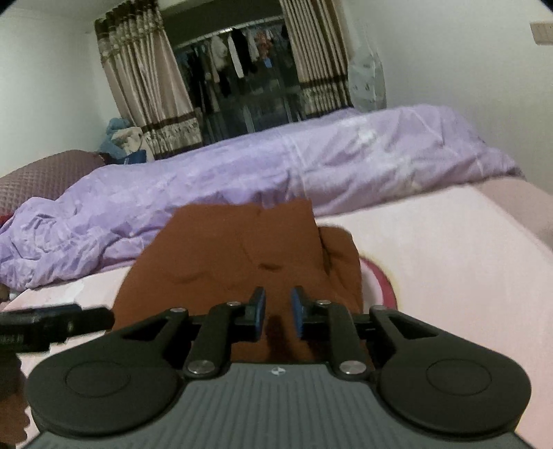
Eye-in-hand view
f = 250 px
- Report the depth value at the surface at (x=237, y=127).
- It's about 3229mm away.
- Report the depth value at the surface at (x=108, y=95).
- It's about 2146mm away.
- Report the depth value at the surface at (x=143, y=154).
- It's about 2109mm away.
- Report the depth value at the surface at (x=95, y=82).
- It's about 2034mm away.
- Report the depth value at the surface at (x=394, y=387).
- It's about 45mm away.
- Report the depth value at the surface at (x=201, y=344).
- It's about 67mm away.
